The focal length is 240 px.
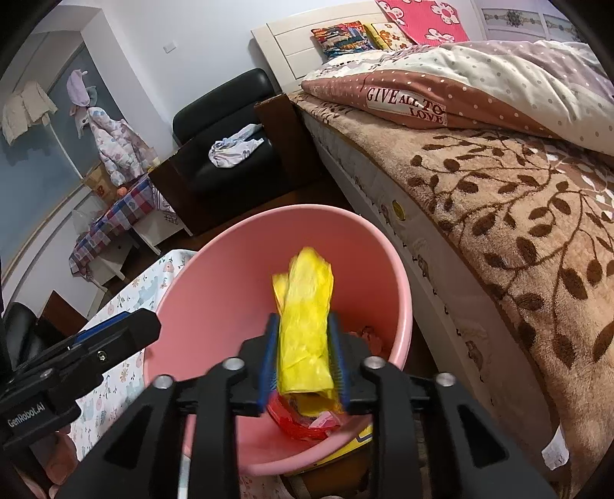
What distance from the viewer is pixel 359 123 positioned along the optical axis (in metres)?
0.408

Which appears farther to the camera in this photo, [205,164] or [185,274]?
[205,164]

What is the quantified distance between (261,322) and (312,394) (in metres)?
0.213

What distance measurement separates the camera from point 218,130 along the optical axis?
4.476 ft

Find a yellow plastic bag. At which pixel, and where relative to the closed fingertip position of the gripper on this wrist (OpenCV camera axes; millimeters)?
[304, 307], offset (-1, -14, -17)

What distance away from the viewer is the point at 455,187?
0.643 ft

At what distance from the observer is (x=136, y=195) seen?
1168 mm

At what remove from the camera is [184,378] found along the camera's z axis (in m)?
0.183

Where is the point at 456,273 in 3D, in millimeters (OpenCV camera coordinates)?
(171, 15, 228)

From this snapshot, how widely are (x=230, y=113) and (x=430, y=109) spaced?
1.528 m

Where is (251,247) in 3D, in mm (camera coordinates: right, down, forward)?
(-57, -14, 245)

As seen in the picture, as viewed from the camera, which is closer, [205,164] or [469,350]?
[469,350]

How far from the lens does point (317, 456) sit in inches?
3.09

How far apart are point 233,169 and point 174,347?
3.672ft

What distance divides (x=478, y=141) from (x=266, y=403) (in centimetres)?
32.9

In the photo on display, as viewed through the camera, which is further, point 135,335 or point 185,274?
point 185,274

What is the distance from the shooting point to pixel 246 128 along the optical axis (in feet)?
4.291

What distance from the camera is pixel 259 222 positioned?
9.15 inches
